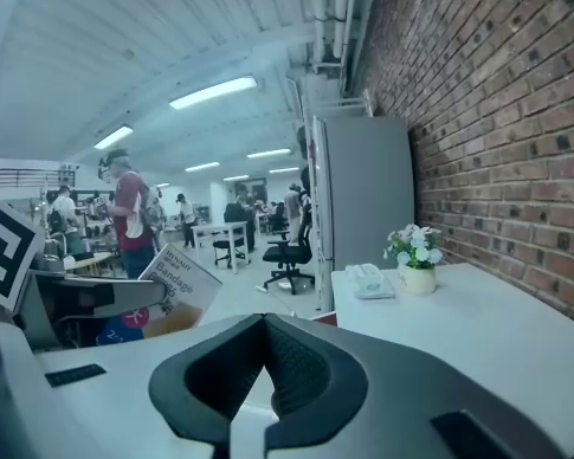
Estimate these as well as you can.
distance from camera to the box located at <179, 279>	0.6 ft
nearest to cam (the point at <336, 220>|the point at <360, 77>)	the point at <336, 220>
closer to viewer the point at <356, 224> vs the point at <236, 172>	the point at <356, 224>
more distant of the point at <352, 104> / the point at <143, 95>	the point at <143, 95>
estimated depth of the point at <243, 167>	12.8 ft
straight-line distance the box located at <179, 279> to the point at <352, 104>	6.1 ft
